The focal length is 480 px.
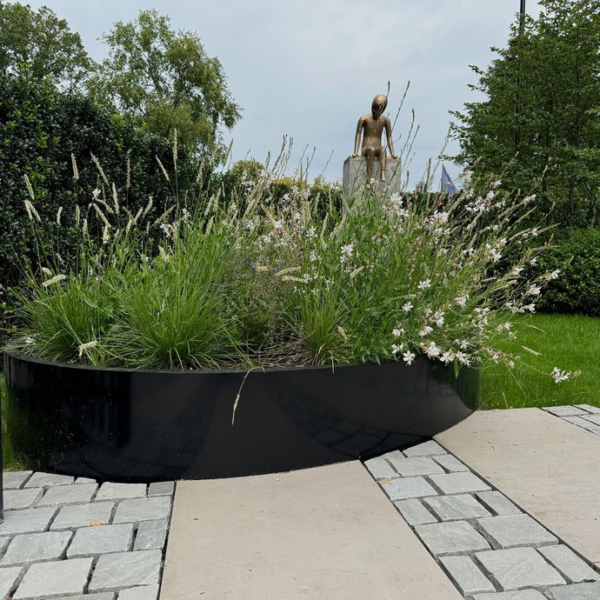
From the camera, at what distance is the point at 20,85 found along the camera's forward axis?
394cm

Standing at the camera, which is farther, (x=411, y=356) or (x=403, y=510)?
(x=411, y=356)

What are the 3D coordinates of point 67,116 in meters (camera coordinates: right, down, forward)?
(-2.09, -1.64, 4.34)

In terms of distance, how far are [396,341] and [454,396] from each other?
0.55 meters

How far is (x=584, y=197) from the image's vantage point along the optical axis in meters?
12.7

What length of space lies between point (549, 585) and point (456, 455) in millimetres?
1007

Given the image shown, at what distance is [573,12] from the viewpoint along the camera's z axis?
37.5 feet

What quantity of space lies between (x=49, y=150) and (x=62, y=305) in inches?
97.1

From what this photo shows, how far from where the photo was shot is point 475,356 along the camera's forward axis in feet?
9.25

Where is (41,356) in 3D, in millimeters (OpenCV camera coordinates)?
(-1328, 292, 2479)

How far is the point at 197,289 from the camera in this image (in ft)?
7.52

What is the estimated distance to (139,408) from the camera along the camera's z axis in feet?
6.83

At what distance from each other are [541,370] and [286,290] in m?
2.74

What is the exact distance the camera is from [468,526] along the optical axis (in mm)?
1726

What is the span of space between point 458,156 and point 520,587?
16.3m

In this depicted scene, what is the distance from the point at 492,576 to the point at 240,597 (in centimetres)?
75

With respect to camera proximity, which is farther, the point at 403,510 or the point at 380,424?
the point at 380,424

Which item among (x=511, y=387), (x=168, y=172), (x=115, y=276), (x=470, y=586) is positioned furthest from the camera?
(x=168, y=172)

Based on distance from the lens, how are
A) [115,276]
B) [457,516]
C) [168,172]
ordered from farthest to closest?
1. [168,172]
2. [115,276]
3. [457,516]

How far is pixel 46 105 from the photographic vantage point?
415 cm

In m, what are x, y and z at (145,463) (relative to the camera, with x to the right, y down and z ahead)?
(-0.67, 0.71, 2.10)

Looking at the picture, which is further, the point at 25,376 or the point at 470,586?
the point at 25,376

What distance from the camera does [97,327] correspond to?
2.48 metres
